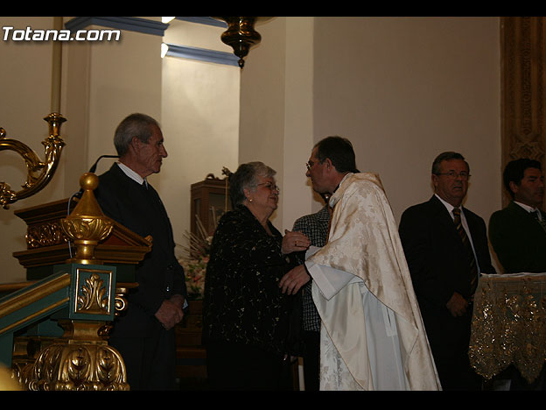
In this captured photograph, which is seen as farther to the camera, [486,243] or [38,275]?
[486,243]

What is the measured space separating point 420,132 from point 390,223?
2.59 metres

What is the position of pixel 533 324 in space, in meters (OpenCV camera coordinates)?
(1.39, 0.64, 3.90)

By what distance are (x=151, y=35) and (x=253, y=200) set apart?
15.9 ft

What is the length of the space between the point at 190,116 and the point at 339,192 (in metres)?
7.13

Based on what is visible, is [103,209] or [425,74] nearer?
[103,209]

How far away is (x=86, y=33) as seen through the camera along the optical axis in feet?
26.0

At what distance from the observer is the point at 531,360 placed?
12.7 ft

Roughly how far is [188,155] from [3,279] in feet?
12.5

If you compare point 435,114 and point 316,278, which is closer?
point 316,278

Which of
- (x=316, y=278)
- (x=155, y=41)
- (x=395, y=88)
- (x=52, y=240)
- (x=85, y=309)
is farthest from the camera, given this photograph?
(x=155, y=41)

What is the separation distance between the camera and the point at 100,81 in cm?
795

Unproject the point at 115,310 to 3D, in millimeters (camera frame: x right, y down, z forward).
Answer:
(-488, 326, 2256)

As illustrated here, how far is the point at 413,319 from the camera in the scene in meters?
3.44

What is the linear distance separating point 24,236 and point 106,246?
5.23 metres

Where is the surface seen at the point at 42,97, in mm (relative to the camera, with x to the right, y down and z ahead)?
(-2418, -1124, 7648)

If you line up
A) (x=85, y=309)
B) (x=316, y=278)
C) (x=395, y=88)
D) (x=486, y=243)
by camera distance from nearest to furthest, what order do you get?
(x=85, y=309) → (x=316, y=278) → (x=486, y=243) → (x=395, y=88)

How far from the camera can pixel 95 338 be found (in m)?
2.21

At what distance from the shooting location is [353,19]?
5.85 m

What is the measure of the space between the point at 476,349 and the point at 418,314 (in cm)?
70

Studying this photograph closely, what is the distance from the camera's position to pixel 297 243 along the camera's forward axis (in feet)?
11.9

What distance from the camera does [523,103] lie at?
6388 mm

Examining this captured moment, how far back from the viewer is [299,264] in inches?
159
